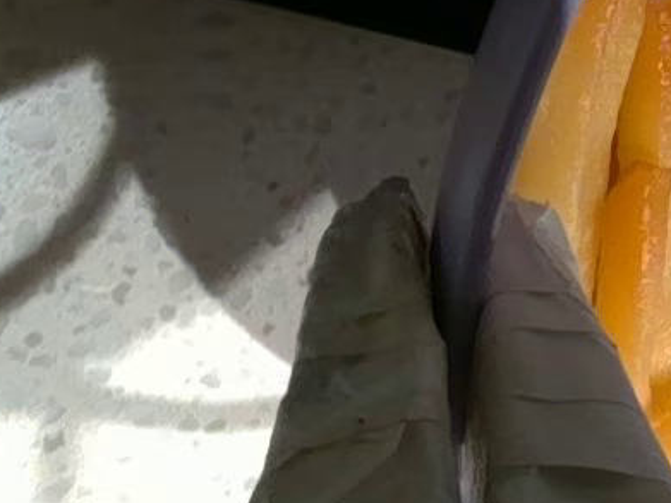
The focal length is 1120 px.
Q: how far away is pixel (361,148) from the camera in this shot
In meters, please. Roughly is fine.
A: Approximately 0.19 m.
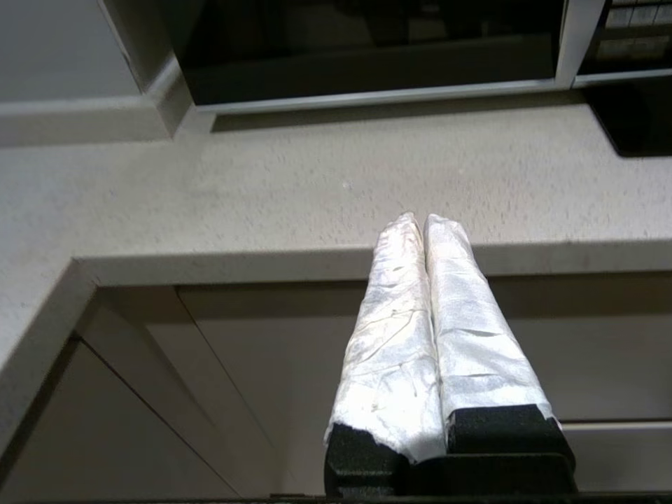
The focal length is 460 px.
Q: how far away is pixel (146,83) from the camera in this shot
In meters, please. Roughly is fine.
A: Approximately 0.49 m.
